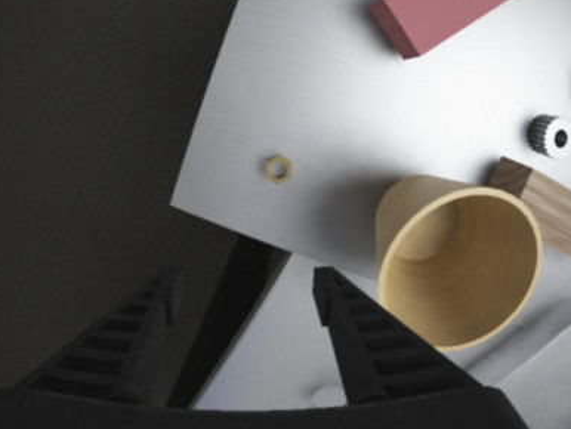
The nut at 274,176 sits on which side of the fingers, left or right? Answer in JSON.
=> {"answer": "right"}
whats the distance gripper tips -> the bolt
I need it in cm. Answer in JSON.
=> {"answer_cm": 22.2}
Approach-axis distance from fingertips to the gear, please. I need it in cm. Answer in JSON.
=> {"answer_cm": 9.4}
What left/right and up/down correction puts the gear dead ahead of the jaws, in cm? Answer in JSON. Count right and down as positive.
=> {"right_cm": 18.8, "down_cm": -3.4}
